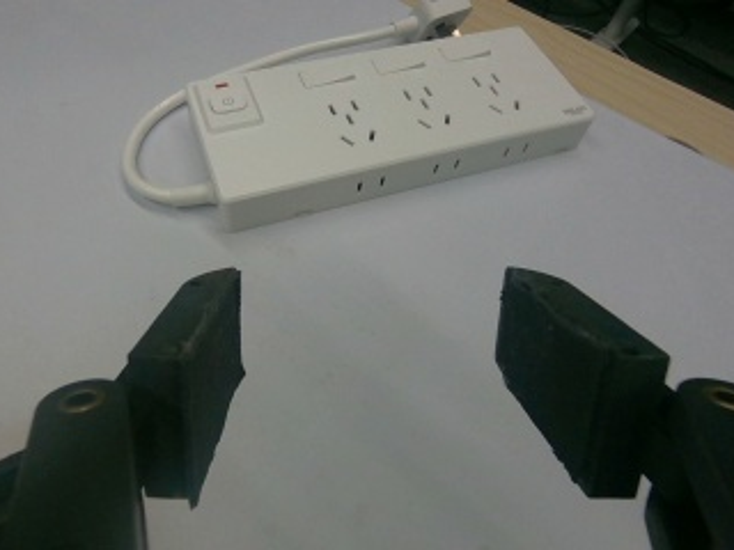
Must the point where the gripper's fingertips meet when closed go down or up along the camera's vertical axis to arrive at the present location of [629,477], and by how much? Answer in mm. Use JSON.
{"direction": "down", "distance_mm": 23}

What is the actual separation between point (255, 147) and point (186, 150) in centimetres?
5.1

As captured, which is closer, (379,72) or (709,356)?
(709,356)

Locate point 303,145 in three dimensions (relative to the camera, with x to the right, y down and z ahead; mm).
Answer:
(-32, -64, 246)

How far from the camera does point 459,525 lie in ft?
0.63

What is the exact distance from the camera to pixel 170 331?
7.4 centimetres

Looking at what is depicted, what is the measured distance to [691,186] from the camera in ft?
1.00

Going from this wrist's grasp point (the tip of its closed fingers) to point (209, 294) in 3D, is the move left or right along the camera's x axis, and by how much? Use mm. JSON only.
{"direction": "left", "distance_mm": 27}

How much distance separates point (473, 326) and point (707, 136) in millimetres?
257

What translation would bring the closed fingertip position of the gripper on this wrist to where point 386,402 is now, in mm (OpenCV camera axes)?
(9, 47, 100)

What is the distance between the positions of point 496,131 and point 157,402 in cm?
24.3

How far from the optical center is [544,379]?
8.7cm

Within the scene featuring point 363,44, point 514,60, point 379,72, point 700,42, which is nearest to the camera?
point 379,72

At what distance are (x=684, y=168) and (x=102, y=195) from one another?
331 millimetres

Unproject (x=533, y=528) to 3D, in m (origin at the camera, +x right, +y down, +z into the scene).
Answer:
(0.063, 0.097, 0.196)

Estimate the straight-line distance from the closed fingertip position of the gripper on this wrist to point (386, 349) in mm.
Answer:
115

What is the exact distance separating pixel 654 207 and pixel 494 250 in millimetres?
104

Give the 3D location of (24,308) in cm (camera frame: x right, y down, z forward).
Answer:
(-15.2, 1.5, 20.8)

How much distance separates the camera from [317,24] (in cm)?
33.9

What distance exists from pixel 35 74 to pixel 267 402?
9.63 inches

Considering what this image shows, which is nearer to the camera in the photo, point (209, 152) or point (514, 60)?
point (209, 152)

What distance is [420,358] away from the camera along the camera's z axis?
0.23 meters

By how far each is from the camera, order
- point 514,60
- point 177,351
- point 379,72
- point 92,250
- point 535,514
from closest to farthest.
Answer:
1. point 177,351
2. point 535,514
3. point 92,250
4. point 379,72
5. point 514,60

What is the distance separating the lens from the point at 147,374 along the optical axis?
6.7cm

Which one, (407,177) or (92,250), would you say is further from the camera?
(407,177)

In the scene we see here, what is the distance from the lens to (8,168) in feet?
0.80

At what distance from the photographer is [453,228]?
0.27 m
